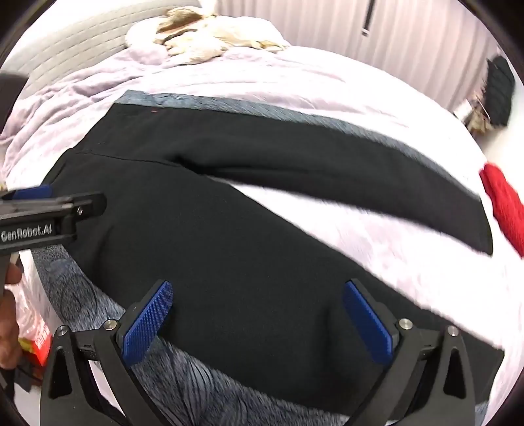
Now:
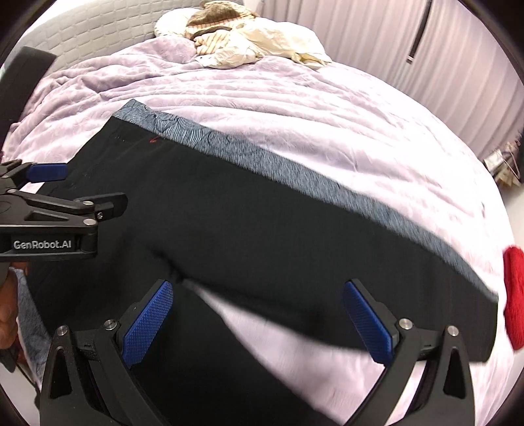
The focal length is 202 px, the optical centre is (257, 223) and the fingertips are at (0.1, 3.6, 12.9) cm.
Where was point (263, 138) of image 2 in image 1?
[240, 97]
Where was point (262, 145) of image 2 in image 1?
[240, 99]
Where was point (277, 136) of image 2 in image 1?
[250, 95]
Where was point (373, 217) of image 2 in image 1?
[331, 126]
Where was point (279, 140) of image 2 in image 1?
[252, 97]
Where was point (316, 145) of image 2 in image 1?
[281, 96]
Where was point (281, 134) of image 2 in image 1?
[253, 93]
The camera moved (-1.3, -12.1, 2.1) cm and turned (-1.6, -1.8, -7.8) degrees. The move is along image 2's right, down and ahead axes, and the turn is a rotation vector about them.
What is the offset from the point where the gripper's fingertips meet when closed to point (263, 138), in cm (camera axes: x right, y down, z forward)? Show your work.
Match in image 1: (240, 97)
Lens distortion: too large to triangulate
Depth: about 30.4 cm
Right of the camera: about 1.0 cm
Down from the camera: about -13.7 cm
From the fingertips = (right, down, depth) - fingertips = (1.0, -13.7, 30.4) - (0.1, 3.6, 12.9) = (0.9, -17.3, 17.5) cm
Between the fingers? no
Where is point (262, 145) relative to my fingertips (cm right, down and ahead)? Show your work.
Match in image 1: (240, 99)
Lens distortion: too large to triangulate
Depth: about 31.7 cm
Right of the camera: about 0.8 cm
Down from the camera: about -13.0 cm
From the fingertips = (right, down, depth) - fingertips = (0.8, -13.0, 31.7) - (0.1, 3.6, 12.9) = (0.7, -16.6, 18.8) cm
Between the fingers? no
